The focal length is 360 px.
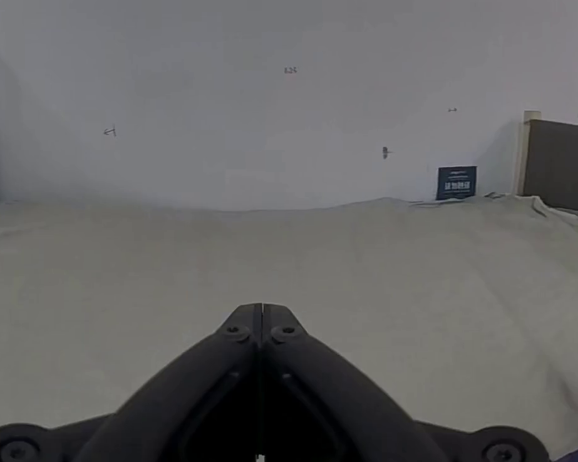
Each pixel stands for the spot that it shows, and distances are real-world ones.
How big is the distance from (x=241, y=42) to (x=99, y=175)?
0.699 m

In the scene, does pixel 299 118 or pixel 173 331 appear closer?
pixel 173 331

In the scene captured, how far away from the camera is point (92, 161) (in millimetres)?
1141

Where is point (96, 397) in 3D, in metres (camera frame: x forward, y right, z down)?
(0.398, -0.242, 0.233)

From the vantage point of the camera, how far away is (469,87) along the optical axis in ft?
3.763

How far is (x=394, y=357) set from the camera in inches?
20.16

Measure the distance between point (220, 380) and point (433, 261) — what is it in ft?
2.568

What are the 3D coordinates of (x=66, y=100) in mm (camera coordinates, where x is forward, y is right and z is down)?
(1051, -810, -440)

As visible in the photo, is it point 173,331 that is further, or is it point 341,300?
point 341,300

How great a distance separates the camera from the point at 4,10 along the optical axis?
883mm

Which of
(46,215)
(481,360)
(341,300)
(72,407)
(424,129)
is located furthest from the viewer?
(424,129)

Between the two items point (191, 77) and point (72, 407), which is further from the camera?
point (191, 77)

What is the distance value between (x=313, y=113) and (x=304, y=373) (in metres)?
1.145

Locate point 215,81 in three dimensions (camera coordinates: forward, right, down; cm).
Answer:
(107.6, -24.3, -48.7)

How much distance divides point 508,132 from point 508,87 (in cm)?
18.0

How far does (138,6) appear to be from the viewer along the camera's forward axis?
95.3 cm

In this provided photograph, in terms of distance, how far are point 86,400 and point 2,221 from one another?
82.0 centimetres

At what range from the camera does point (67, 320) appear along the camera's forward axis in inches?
20.86

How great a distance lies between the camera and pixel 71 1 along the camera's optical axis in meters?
0.912

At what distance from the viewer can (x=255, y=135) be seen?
1.153 metres

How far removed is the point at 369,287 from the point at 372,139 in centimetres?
66.7

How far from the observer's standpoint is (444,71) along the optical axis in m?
1.119

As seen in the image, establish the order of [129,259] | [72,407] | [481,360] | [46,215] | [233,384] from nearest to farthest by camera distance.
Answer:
[233,384]
[72,407]
[481,360]
[129,259]
[46,215]
